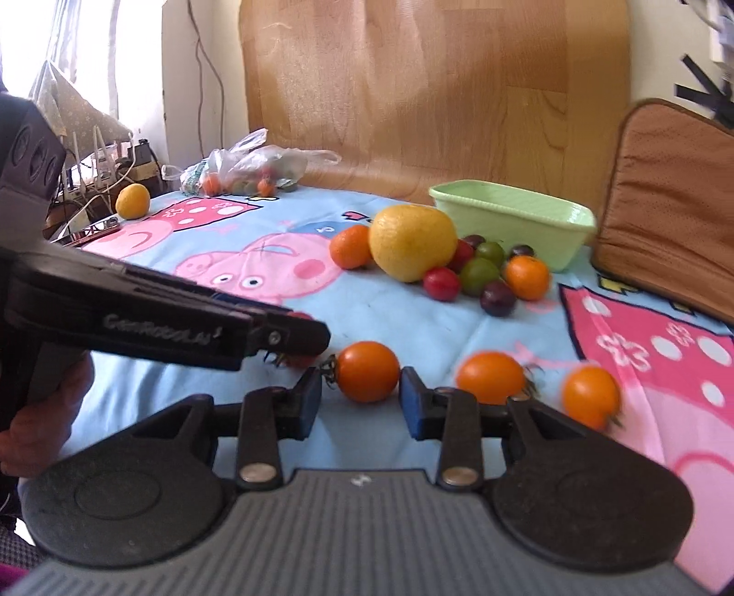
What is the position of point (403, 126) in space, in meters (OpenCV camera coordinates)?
(0.073, -0.273, 0.504)

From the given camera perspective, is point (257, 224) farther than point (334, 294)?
Yes

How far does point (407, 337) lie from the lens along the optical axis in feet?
0.67

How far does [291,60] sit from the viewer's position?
22.02 inches

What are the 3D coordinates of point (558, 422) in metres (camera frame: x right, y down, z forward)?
(0.050, 0.031, 0.070)

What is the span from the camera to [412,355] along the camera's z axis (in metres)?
0.19

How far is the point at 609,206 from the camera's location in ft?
1.18

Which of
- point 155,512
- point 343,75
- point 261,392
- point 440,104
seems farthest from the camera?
point 343,75

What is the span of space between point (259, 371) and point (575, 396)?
0.17 meters

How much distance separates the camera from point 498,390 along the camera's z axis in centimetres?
14.2

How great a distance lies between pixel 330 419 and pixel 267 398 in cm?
7.5

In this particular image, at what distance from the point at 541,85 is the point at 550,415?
0.46m

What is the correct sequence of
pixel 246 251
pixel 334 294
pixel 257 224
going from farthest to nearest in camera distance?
1. pixel 257 224
2. pixel 246 251
3. pixel 334 294

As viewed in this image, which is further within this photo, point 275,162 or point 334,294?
point 275,162

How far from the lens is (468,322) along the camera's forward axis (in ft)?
0.71

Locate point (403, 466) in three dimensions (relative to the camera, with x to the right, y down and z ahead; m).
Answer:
(0.019, 0.072, 0.129)

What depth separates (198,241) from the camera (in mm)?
358

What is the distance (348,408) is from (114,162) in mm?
921

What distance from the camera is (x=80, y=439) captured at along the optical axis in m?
0.12

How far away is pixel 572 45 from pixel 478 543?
49.8 cm

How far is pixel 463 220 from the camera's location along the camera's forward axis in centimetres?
31.0

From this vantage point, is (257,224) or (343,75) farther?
(343,75)

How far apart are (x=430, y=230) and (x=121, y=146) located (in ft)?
3.12
